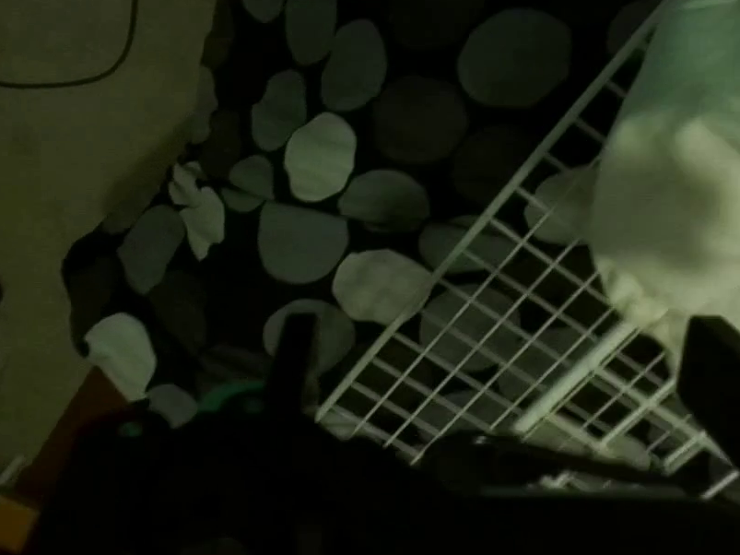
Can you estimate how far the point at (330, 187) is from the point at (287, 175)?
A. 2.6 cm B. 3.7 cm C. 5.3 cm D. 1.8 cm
C.
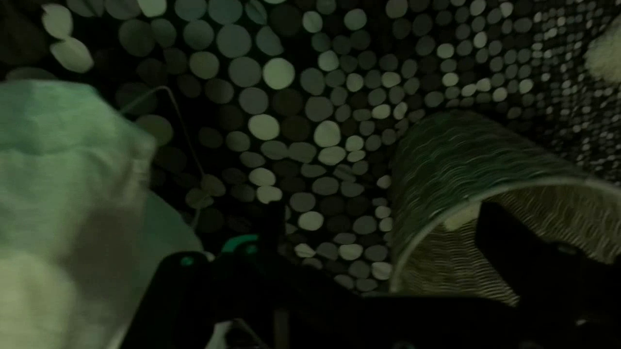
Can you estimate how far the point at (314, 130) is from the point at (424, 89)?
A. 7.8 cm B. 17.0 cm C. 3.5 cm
B.
